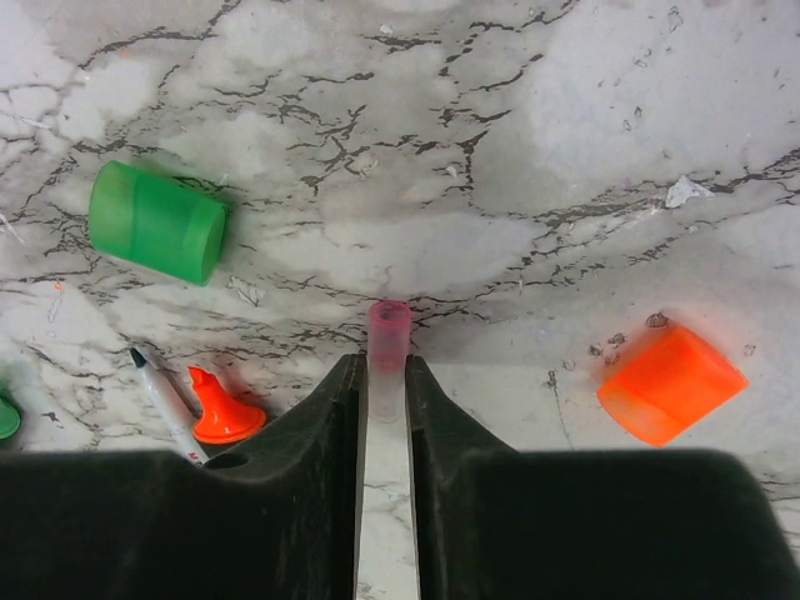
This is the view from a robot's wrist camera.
**Question:** If the pale pink cap @ 388,321 drifted to the right in the image and the orange cap @ 669,383 didn't move, would the two get closer horizontally?
**Answer:** yes

**Question:** If the pale pink cap @ 388,321 tows the orange cap @ 669,383 behind it, which way is the pair heading in the image, right or left?
**Answer:** left

